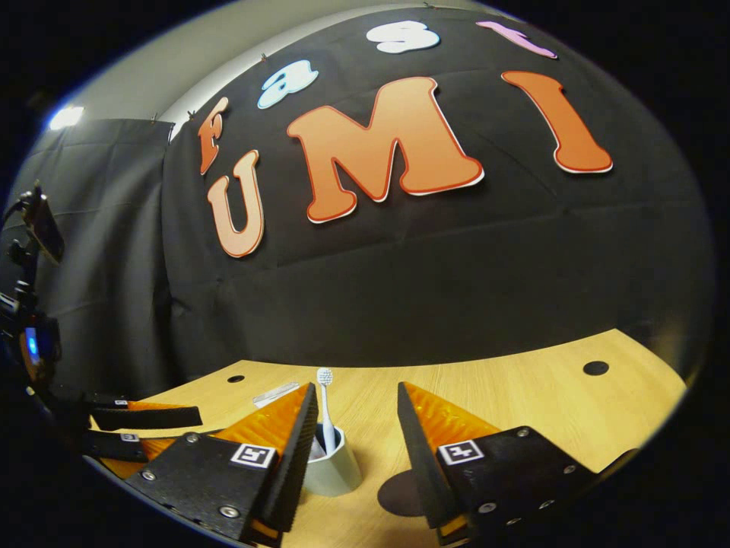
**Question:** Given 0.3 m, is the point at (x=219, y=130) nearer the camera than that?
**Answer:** no

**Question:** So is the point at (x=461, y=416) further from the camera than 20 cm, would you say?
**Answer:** no

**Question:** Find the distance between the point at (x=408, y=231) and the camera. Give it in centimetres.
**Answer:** 43.7 cm

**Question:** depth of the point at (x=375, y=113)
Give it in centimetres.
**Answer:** 39.5 cm

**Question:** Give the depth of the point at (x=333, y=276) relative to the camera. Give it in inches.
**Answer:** 20.7 in

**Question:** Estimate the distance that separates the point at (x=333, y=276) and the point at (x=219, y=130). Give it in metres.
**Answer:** 0.764 m

